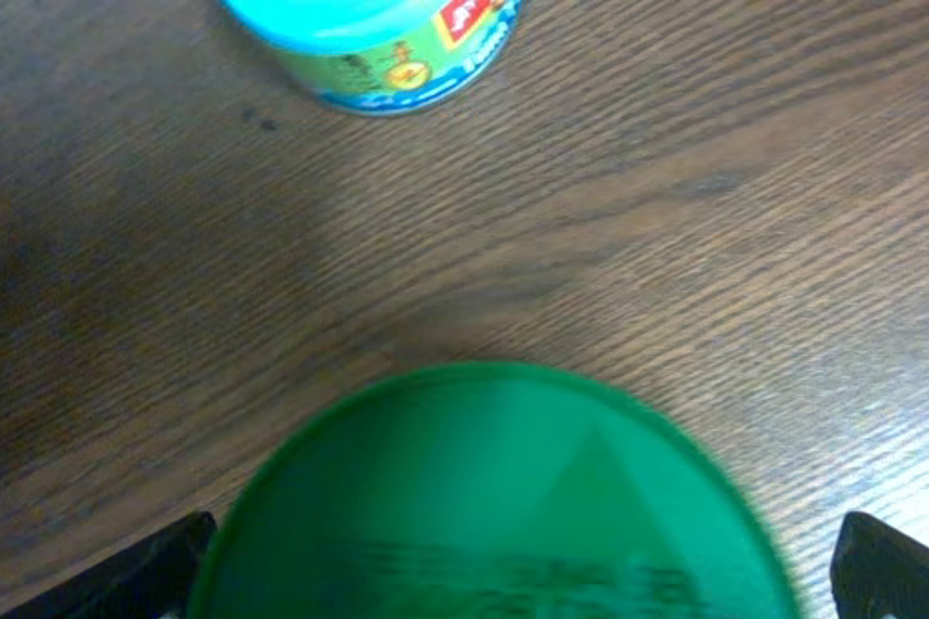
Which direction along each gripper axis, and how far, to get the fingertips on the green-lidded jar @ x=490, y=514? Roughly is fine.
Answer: left: 0 cm / up: 3 cm / back: 2 cm
